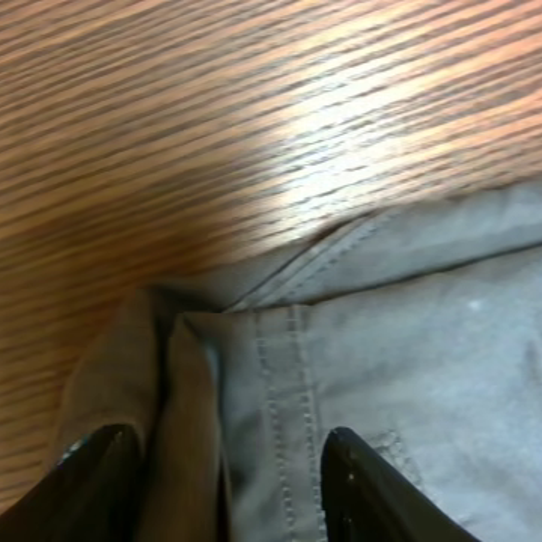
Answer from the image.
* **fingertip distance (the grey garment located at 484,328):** 8.4 centimetres
